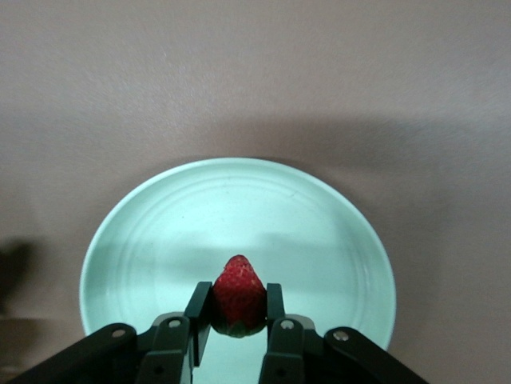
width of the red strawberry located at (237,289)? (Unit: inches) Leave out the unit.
1.1

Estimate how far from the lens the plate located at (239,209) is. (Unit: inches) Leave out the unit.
8.0

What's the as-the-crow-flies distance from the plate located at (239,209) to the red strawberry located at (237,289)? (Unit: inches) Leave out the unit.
2.6

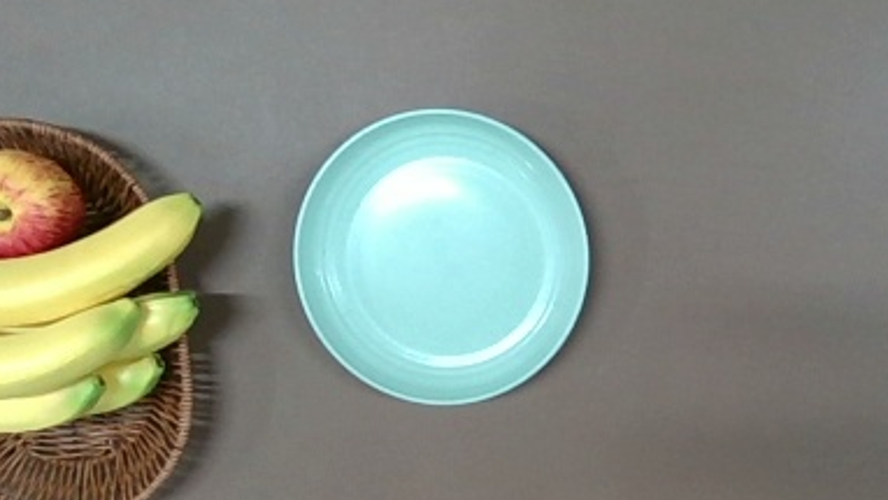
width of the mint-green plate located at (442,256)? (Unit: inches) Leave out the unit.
7.8

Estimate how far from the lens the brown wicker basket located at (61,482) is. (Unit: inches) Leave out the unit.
25.4

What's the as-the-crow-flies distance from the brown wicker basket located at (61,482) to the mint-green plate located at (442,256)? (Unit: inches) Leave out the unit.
12.6

